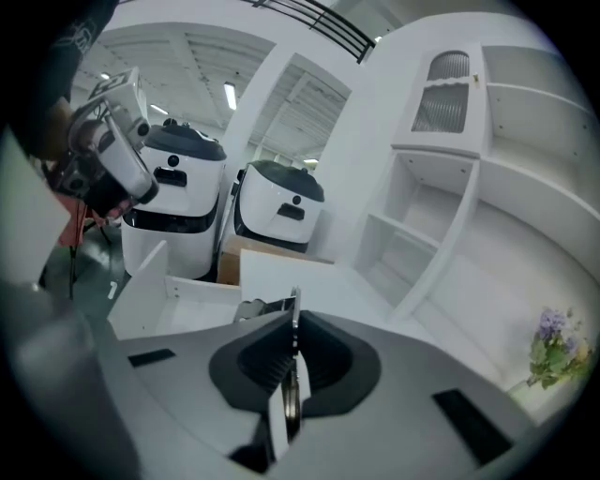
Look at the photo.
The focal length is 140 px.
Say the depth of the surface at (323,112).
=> As far as I can tell, the surface at (323,112) is 1934 mm from the camera.
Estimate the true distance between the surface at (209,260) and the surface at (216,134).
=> The straight-line distance between the surface at (209,260) and the surface at (216,134) is 5173 mm.
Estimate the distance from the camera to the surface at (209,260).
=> The distance between the lens and the surface at (209,260) is 852 mm.
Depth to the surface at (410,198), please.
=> The distance between the lens and the surface at (410,198) is 516 mm.
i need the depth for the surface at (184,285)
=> The camera sees the surface at (184,285) at a depth of 330 mm.
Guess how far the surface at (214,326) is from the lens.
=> Relative to the camera, the surface at (214,326) sits at a depth of 330 mm.
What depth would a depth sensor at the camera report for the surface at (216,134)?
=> The distance from the camera to the surface at (216,134) is 3663 mm.
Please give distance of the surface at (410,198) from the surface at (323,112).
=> The surface at (410,198) and the surface at (323,112) sit about 2495 mm from each other.
